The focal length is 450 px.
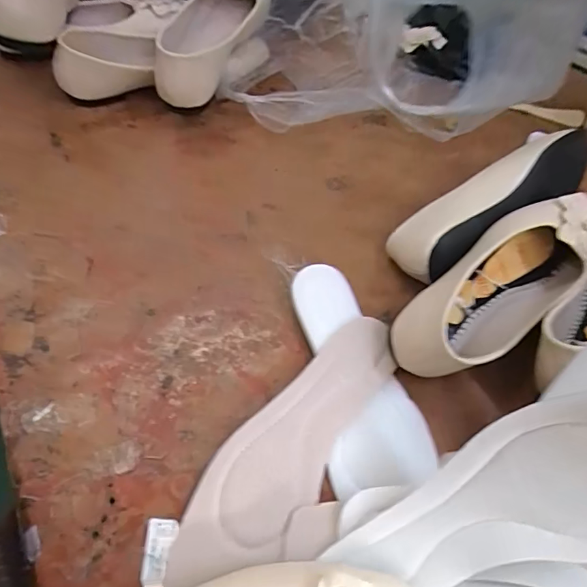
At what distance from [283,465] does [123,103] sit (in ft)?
1.610

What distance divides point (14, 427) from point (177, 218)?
0.764 feet

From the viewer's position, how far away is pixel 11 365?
376mm

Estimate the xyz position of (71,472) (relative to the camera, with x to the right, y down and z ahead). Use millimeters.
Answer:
(-157, 127, 330)

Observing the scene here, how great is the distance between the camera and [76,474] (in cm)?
32.8

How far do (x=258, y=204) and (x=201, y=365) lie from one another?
194 mm

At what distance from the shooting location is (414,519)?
26.8cm

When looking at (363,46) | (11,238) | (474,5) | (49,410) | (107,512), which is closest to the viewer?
(107,512)

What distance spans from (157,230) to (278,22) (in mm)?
310

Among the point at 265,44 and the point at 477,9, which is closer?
the point at 477,9

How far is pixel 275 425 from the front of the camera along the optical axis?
1.098 ft

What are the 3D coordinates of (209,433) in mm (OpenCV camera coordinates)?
(-63, 107, 347)

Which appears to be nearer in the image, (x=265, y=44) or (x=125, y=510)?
(x=125, y=510)

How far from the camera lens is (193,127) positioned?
22.28 inches

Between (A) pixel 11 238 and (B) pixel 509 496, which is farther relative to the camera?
(A) pixel 11 238

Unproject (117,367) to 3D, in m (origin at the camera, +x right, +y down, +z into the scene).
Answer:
(-0.143, 0.061, 0.380)

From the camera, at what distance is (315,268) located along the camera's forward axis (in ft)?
1.335

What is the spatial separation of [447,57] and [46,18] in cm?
50.5

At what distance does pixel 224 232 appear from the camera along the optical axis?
1.526 ft

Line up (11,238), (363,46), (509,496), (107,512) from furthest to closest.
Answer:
1. (363,46)
2. (11,238)
3. (107,512)
4. (509,496)

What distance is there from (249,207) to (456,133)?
0.834 ft

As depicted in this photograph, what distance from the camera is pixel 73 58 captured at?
0.535 m

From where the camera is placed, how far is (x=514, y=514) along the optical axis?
242 mm
